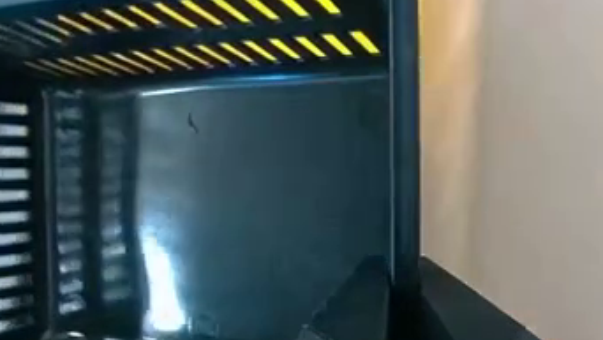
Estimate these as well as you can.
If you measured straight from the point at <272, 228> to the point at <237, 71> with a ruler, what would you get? Around 4.7 cm.
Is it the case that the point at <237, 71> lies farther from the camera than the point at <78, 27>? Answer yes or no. yes
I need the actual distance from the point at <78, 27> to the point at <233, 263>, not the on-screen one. Approximately 7.7 cm.
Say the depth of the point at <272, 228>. I'd say 16.8 cm.
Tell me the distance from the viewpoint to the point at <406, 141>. Roughly 9.3 cm from the viewpoint.
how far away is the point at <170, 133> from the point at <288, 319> ~7.0 cm
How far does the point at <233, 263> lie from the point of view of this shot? It's about 17.3 cm away.
